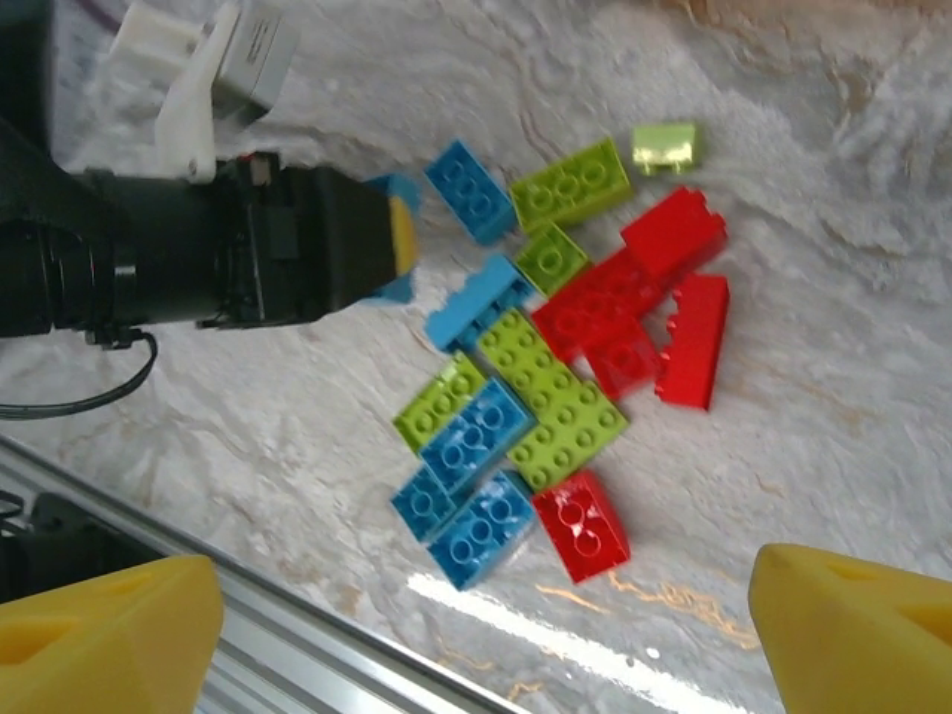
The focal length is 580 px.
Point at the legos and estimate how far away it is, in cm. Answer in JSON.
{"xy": [551, 372], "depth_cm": 32.3}
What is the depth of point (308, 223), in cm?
23.2
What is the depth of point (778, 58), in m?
0.307
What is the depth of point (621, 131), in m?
0.340
